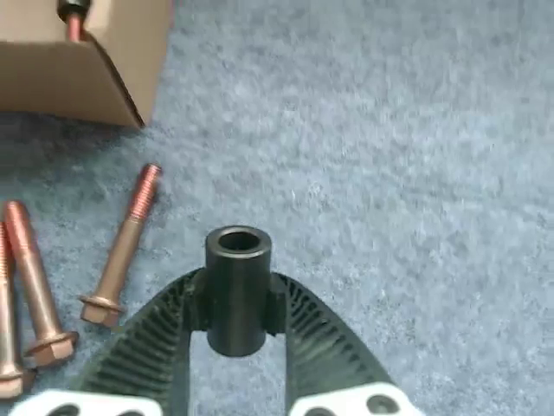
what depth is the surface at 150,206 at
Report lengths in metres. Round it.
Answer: 0.19 m
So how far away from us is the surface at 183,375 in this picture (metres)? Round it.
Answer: 0.09 m
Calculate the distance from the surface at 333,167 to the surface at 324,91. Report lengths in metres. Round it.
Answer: 0.04 m
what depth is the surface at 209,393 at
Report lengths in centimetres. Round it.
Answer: 17 cm
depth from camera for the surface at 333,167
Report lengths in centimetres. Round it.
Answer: 20 cm
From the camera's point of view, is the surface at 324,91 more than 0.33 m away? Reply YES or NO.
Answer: NO
